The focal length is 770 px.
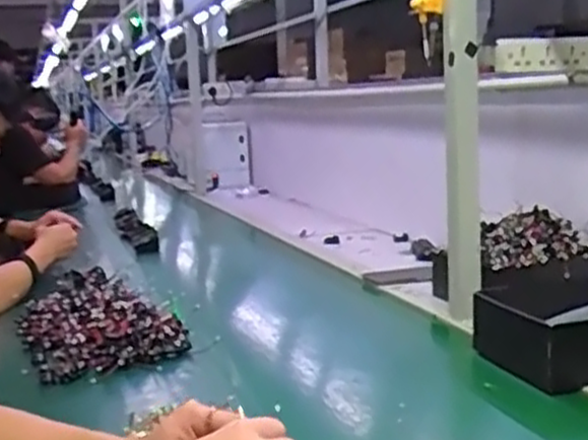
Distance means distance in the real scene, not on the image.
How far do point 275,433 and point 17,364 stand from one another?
2.266 ft

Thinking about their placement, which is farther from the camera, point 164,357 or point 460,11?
point 460,11

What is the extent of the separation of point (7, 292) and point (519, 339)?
3.132 ft

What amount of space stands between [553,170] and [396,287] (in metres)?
0.375

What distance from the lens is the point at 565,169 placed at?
4.601ft

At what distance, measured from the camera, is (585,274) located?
4.271 ft

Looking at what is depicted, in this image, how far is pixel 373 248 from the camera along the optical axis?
206.1 centimetres

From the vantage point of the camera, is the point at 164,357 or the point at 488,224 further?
the point at 488,224

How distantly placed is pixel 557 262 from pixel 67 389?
819mm

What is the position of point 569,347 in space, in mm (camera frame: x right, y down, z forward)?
(342, 158, 977)

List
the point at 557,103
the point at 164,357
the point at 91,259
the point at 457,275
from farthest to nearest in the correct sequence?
the point at 91,259, the point at 557,103, the point at 457,275, the point at 164,357

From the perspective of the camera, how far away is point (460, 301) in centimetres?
126.6

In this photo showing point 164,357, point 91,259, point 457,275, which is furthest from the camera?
point 91,259

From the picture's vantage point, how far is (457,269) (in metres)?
1.251

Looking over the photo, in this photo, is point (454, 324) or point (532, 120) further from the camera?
point (532, 120)

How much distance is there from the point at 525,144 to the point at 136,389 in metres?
0.815

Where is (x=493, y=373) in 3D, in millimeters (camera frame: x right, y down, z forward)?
(290, 225, 1144)

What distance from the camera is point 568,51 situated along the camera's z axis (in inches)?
51.88

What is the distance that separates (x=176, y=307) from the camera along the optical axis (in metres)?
1.250

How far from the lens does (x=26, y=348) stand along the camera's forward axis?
3.994 feet

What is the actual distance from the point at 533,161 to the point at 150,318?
736 millimetres

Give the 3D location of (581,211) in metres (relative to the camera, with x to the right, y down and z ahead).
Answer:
(0.513, -0.015, 1.405)

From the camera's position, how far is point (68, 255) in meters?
1.657
